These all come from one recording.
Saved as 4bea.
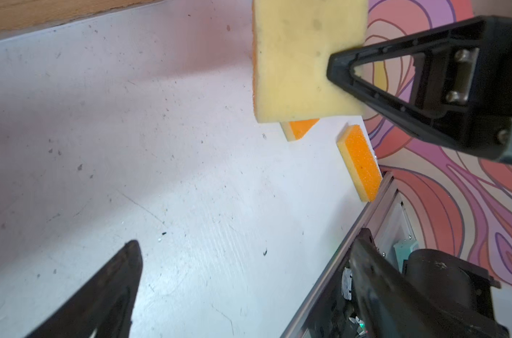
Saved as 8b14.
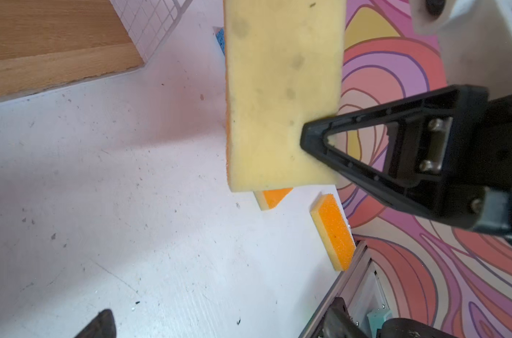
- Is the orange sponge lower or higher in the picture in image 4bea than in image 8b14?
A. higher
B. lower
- A
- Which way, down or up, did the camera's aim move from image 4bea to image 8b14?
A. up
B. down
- A
